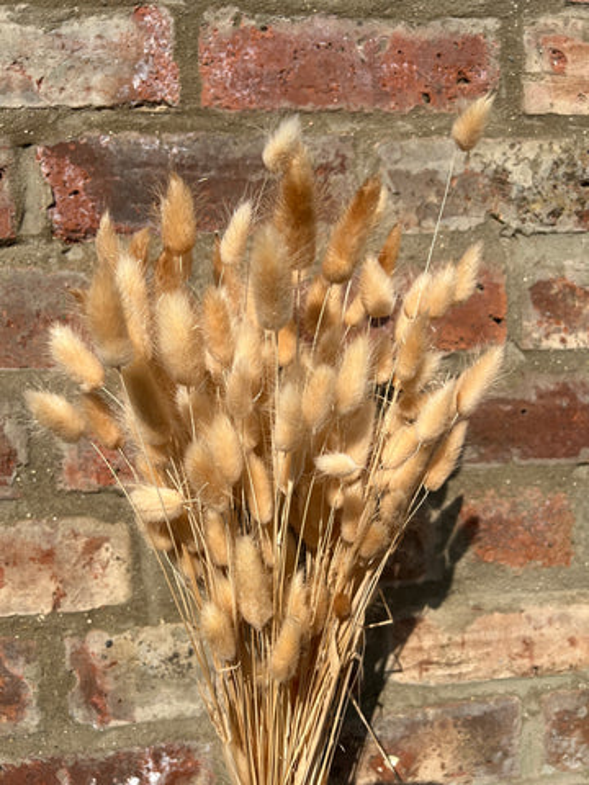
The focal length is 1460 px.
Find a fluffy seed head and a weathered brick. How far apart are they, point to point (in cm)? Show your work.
Fluffy seed head: pixel (76, 357), depth ≈ 85.0 cm
Weathered brick: pixel (149, 170), depth ≈ 102.4 cm
Gap across the image ≈ 13.8 cm
Depth gap = 102.4 − 85.0 = 17.4 cm
Straight-line distance = √(gap across the image² + depth gap²) = √(13.8² + 17.4²) = 22.2 cm
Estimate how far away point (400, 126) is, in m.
1.047
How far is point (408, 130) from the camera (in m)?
1.048
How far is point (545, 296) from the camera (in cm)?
106.8
